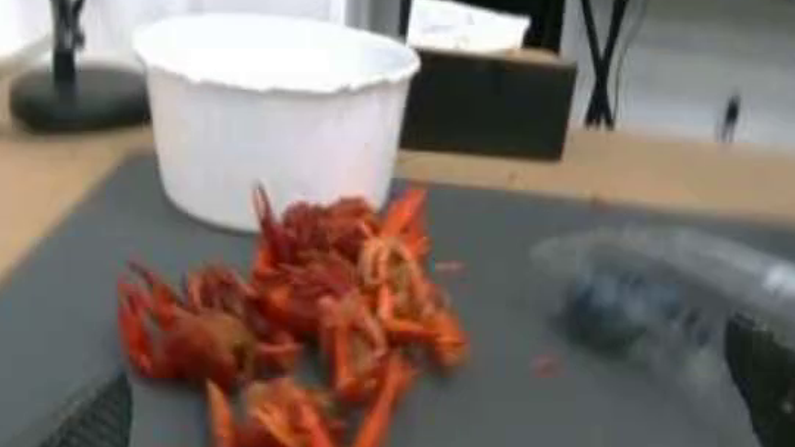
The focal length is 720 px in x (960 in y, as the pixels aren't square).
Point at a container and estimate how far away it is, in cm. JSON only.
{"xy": [284, 102], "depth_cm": 48.6}
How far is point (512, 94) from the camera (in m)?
0.724
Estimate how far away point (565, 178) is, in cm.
71.2
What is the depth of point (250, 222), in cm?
52.9
